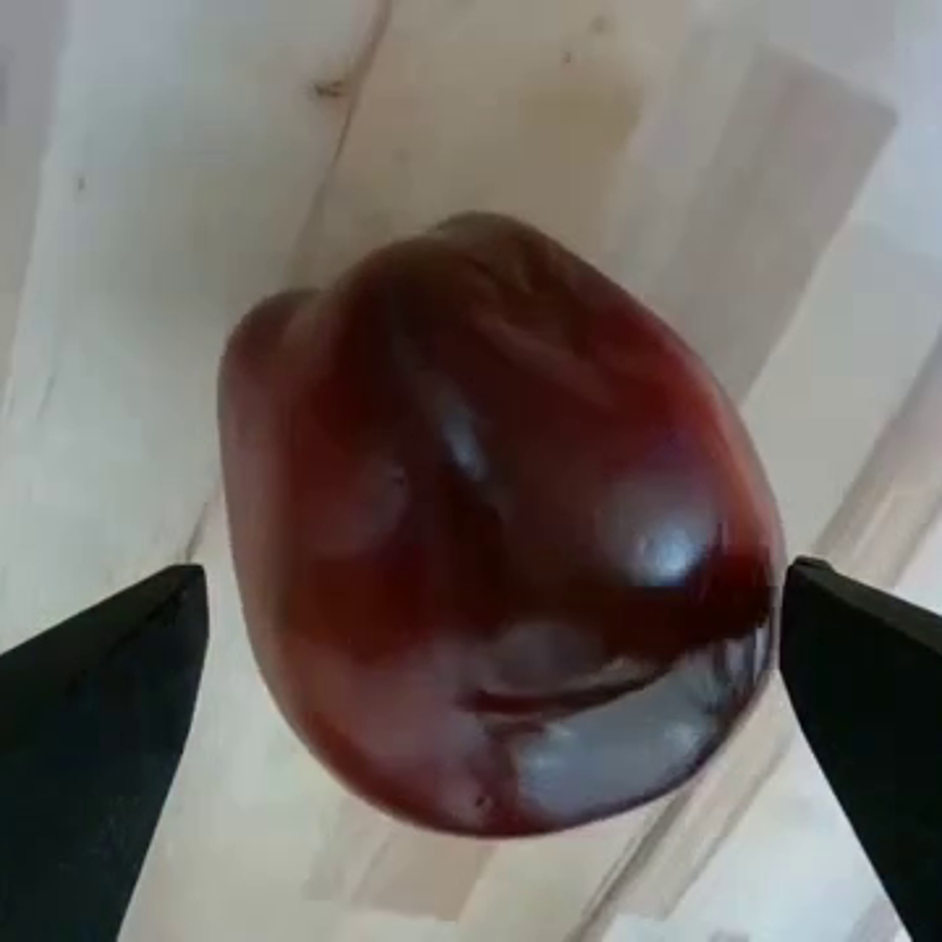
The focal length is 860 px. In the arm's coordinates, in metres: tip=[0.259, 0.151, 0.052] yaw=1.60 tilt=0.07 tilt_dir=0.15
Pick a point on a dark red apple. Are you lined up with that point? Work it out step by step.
Dark red apple: at (488, 524)
Where the gripper would land: (511, 609)
Error right in the picture: about -0.003 m
Error up in the picture: about 0.018 m
Picture right, in the arm's axes = (cos(yaw), sin(yaw)) = (cos(1.60), sin(1.60)) = (-0.029, 1.000)
Picture up, in the arm's axes = (-sin(yaw), cos(yaw)) = (-1.000, -0.029)
Move = error right * picture right + error up * picture up = -0.003 * (-0.029, 1.000) + 0.018 * (-1.000, -0.029) = (-0.018, -0.004) m
New position = tip + move = (0.259, 0.151) + (-0.018, -0.004) = (0.241, 0.147) m
Distance to move = sqrt((-0.018)^2 + (-0.004)^2) = 0.018 m
Lined up (within 0.02 m)? 0.018 < 0.02, so yes
